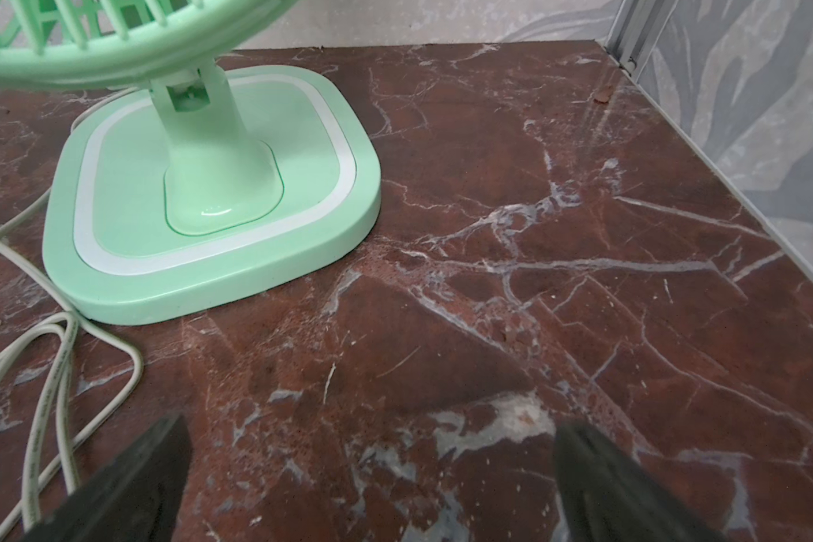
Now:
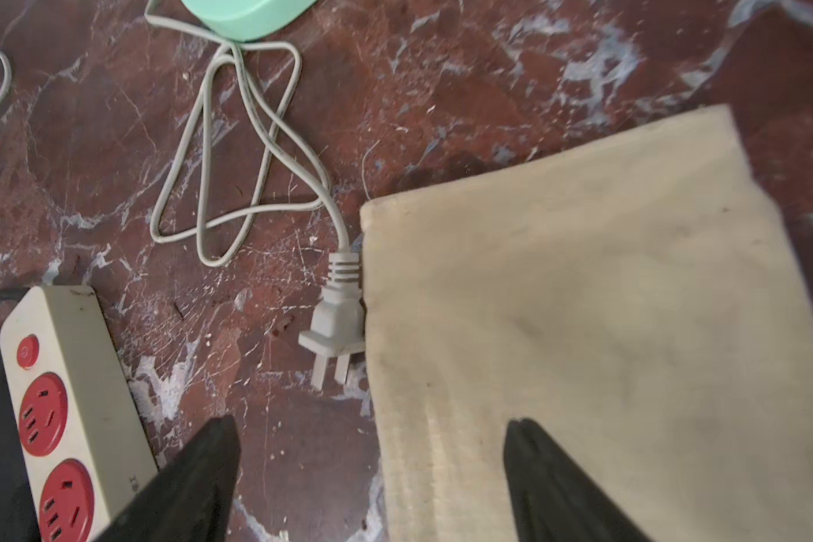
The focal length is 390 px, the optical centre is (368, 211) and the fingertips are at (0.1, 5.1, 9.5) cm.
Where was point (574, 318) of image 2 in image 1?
out of view
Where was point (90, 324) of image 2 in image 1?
out of view
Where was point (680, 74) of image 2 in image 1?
out of view
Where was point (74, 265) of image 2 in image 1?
out of view
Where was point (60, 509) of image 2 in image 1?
out of view
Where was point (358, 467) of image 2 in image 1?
out of view
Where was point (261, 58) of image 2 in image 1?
[97, 348]
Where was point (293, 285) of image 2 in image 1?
out of view
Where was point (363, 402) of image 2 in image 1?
out of view
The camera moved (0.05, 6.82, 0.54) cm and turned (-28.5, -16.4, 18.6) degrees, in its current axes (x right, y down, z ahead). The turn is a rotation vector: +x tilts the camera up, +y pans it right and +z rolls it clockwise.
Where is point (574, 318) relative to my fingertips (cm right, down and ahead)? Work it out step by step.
Match in image 1: out of view, so can't triangulate
Depth ≈ 13.1 cm
Right of the camera ≈ 7.0 cm
Down from the camera ≈ 3.3 cm
Offset = (right, down, depth) − fingertips = (7.0, 3.3, 13.1) − (0.1, 5.1, 9.5) = (6.9, -1.8, 3.6) cm
If I closed now, would that point be between the fingertips? no
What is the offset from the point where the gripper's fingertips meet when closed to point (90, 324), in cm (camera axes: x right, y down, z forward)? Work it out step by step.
Match in image 1: out of view, so can't triangulate
Depth ≈ 22.8 cm
Right of the camera ≈ -16.2 cm
Down from the camera ≈ 6.1 cm
Offset = (right, down, depth) − fingertips = (-16.2, 6.1, 22.8) − (0.1, 5.1, 9.5) = (-16.3, 1.0, 13.3) cm
If I closed now, would that point be between the fingertips? no
